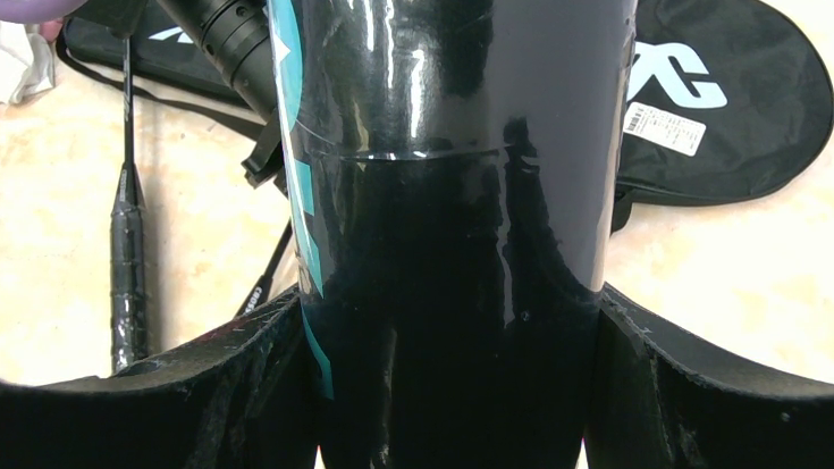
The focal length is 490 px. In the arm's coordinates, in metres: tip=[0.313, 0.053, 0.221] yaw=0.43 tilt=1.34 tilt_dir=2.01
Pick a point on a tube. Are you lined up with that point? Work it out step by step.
Tube: at (453, 33)
Where the gripper would land if lowered straight down: (456, 275)
Gap right in the picture: about 0.003 m
Gap up in the picture: about 0.003 m
Picture right, in the arm's axes = (cos(yaw), sin(yaw)) = (cos(0.43), sin(0.43)) = (0.909, 0.417)
Picture up, in the arm's axes = (-sin(yaw), cos(yaw)) = (-0.417, 0.909)
Move = gap right * picture right + gap up * picture up = 0.003 * (0.909, 0.417) + 0.003 * (-0.417, 0.909) = (0.001, 0.004) m
New position = tip + move = (0.313, 0.053) + (0.001, 0.004) = (0.314, 0.057) m
Distance to move = sqrt(0.001^2 + 0.004^2) = 0.004 m
Lined up (within 0.02 m)? 0.004 < 0.02, so yes
